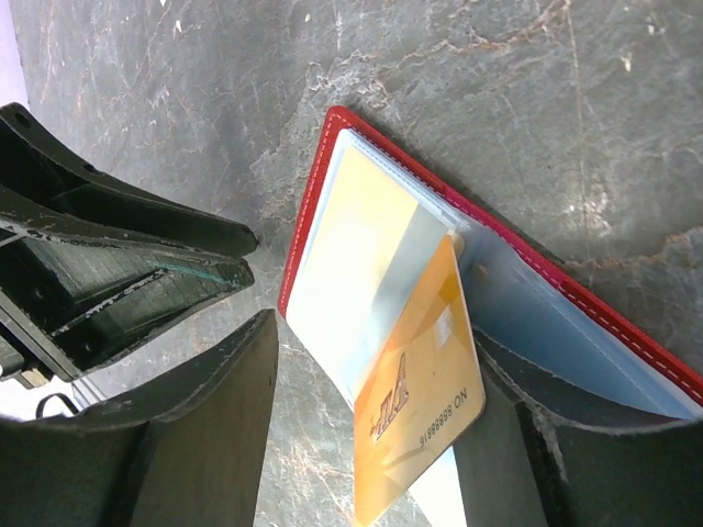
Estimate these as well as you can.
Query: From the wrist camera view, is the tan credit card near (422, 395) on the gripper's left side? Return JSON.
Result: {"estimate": false}
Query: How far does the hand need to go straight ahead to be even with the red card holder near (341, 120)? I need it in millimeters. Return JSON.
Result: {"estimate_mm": 70}
